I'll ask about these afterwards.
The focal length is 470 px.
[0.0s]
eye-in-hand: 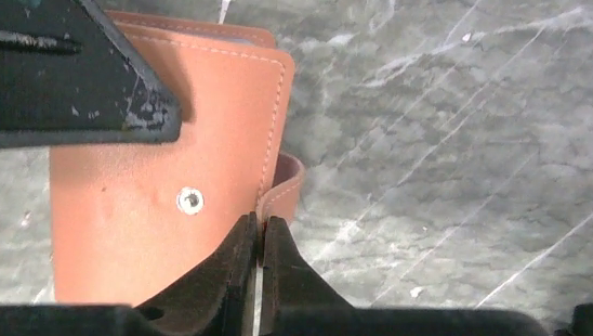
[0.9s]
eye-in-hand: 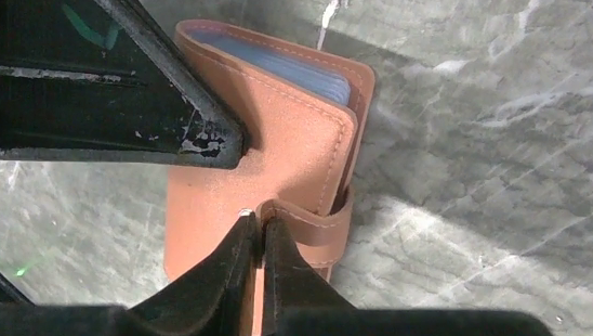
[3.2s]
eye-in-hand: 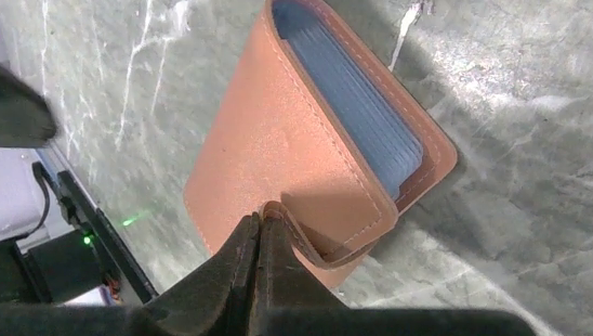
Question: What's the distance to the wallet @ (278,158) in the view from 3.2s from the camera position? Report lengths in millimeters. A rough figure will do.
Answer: 146 mm

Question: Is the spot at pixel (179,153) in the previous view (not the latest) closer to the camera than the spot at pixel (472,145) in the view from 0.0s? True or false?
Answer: true

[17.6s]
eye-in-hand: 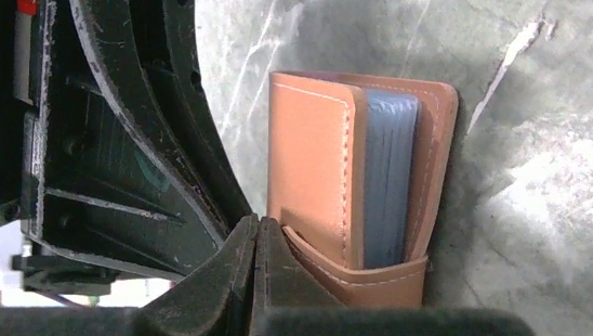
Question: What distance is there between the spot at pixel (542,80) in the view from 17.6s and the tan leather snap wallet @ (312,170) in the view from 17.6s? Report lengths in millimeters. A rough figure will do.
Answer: 54 mm

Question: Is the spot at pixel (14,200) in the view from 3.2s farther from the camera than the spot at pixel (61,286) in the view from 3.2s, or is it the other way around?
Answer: the spot at pixel (14,200) in the view from 3.2s

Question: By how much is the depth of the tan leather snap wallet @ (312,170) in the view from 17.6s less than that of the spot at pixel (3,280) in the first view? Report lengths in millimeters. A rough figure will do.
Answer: 70 mm

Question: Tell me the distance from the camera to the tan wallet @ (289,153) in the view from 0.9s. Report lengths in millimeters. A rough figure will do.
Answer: 144 mm

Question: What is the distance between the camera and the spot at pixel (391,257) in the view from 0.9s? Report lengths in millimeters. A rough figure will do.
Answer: 173 mm

